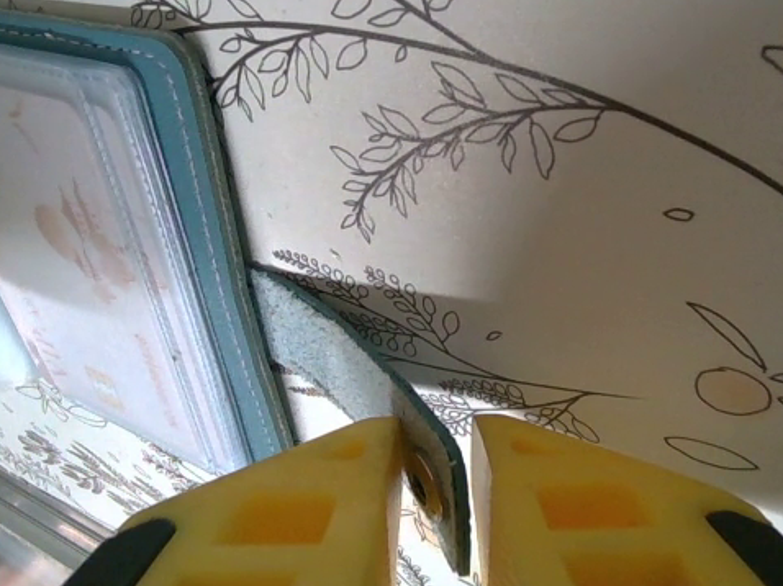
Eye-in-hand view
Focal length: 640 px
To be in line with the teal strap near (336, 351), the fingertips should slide 1.7 cm left.
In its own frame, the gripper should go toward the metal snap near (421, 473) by 0.2 cm left and 0.5 cm down.
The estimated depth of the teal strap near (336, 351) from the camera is 10.7 cm.
